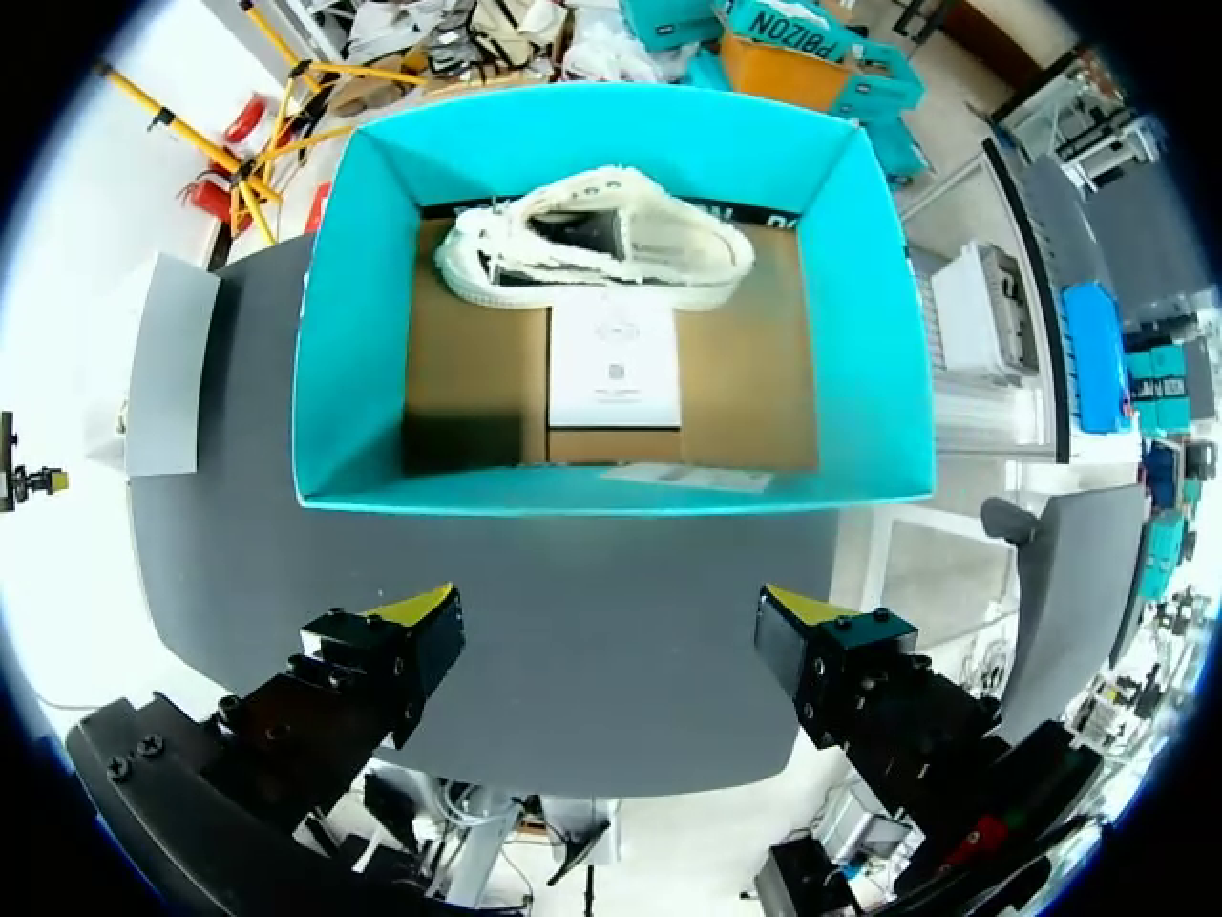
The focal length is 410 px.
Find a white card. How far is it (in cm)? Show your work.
Location: (615, 356)
Endpoints: (550, 361), (674, 361)
Size in the image = 674 - 550 = 124 px
Actual size: about 10.9 cm
Distance from the camera = focal length * actual size / size in the image = 410 * 10.9 / 124 = 36.0 cm
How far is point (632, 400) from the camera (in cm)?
34.7
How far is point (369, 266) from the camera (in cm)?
25.7
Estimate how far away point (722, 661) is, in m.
0.35
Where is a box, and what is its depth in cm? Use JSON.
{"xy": [611, 125], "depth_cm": 22.8}
